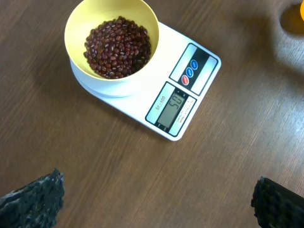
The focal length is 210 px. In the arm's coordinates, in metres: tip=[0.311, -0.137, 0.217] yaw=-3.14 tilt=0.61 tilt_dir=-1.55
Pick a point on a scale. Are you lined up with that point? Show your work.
Scale: at (180, 95)
Spot straight below the gripper: (162, 158)
Gap right in the image ≈ 0.026 m
Gap up in the image ≈ 0.096 m
Image right, in the arm's axes = (cos(yaw), sin(yaw)) = (cos(-3.14), sin(-3.14)) = (-1.000, -0.002)
Image up, in the arm's axes = (-sin(yaw), cos(yaw)) = (0.002, -1.000)
Move = gap right × image right + gap up × image up = 0.026 × (-1.000, -0.002) + 0.096 × (0.002, -1.000) = (-0.026, -0.096) m
Goal = tip + move = (0.311, -0.137) + (-0.026, -0.096) = (0.285, -0.233) m
Distance to move = √((-0.026)² + (-0.096)²) = 0.099 m
Lined up (within 0.02 m)? 0.099 ≥ 0.02, so no
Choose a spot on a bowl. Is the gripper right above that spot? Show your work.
Bowl: at (79, 23)
Spot straight below the gripper: (162, 158)
Gap right in the image ≈ -0.113 m
Gap up in the image ≈ 0.180 m
Image right, in the arm's axes = (cos(yaw), sin(yaw)) = (cos(-3.14), sin(-3.14)) = (-1.000, -0.002)
Image up, in the arm's axes = (-sin(yaw), cos(yaw)) = (0.002, -1.000)
Move = gap right × image right + gap up × image up = -0.113 × (-1.000, -0.002) + 0.180 × (0.002, -1.000) = (0.113, -0.180) m
Goal = tip + move = (0.311, -0.137) + (0.113, -0.180) = (0.424, -0.317) m
Distance to move = √(0.113² + (-0.180)²) = 0.213 m
Lined up (within 0.02 m)? 0.213 ≥ 0.02, so no
